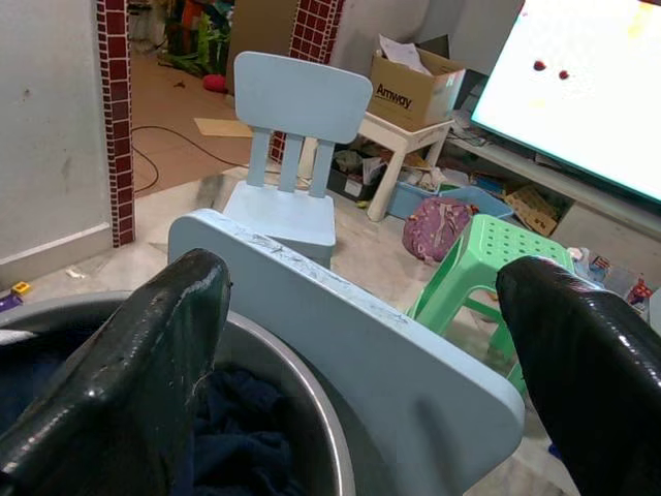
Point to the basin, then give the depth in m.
x=294, y=389, 0.35 meters
